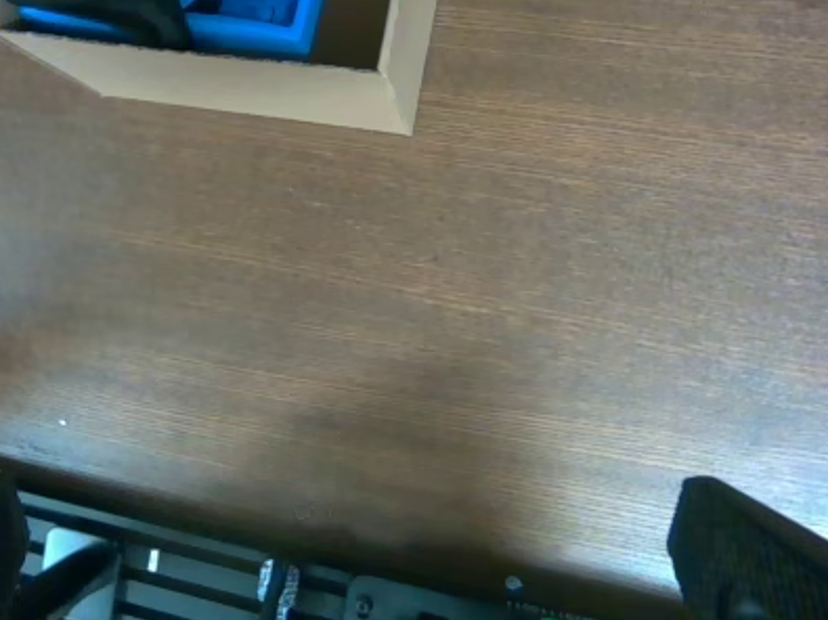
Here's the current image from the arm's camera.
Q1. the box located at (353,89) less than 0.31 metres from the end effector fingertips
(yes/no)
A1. Yes.

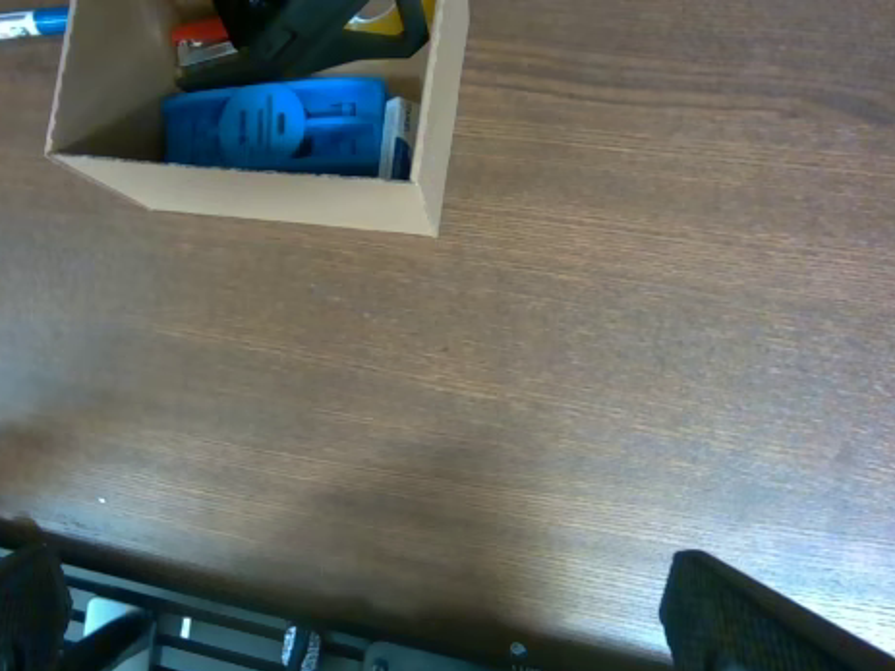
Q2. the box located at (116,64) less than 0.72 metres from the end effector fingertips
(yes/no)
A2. Yes.

